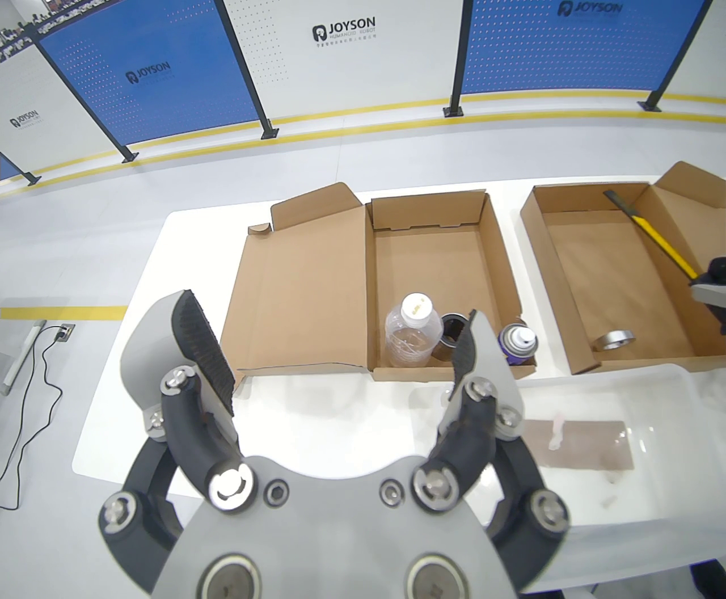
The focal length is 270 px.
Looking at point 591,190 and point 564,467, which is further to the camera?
point 591,190

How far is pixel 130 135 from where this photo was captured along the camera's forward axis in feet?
7.70

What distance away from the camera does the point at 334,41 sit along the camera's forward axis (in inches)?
66.97

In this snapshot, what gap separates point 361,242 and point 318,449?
33.4 cm

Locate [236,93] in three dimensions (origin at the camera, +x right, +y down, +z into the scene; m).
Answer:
(-0.834, -1.632, 2.038)

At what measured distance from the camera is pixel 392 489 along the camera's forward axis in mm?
62

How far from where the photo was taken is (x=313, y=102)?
2091mm

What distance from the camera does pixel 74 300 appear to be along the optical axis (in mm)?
1679

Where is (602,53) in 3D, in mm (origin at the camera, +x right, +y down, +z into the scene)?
(1738, -1670, 1581)

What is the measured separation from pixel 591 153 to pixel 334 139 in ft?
5.77

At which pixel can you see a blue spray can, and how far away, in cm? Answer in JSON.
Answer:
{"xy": [519, 342], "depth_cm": 31.4}

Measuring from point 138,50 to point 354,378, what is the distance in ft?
9.02

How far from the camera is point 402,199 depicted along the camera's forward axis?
1.627ft

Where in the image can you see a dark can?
(452,334)

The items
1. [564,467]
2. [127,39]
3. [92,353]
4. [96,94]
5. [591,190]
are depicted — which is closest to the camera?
[564,467]

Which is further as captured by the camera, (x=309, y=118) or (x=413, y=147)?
(x=309, y=118)

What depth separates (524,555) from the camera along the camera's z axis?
5.8 cm

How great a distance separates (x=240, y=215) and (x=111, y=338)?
1416 millimetres

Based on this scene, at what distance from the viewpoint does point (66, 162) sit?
8.422ft

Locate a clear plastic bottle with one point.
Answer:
(413,334)
